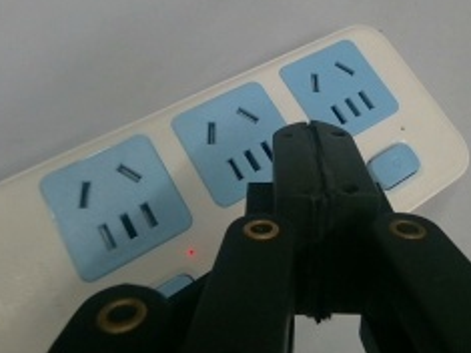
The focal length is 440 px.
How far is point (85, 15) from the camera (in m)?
0.188
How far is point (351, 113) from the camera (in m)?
0.155
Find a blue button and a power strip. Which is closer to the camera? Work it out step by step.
Blue button: at (393, 165), depth ~ 15.0 cm
Power strip: at (113, 215), depth ~ 12.6 cm
Depths: 12.6 < 15.0
Closer to the camera: power strip
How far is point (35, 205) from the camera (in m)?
0.124
